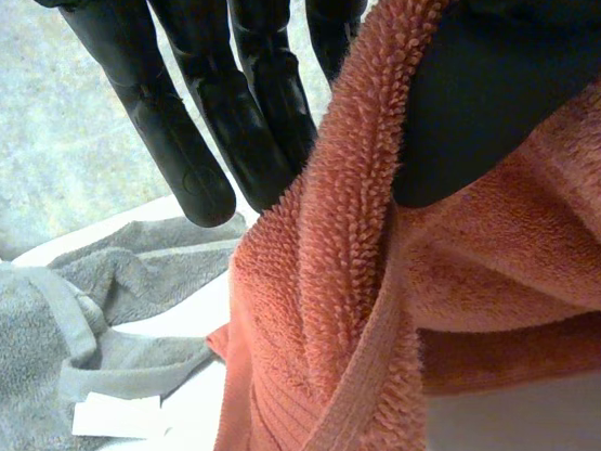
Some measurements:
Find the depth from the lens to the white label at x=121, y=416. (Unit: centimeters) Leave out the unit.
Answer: 23.2
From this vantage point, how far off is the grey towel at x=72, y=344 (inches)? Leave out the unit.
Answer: 12.2
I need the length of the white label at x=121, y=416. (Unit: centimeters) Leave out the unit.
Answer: 4.8
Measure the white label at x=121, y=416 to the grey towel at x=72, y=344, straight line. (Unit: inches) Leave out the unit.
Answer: 4.3
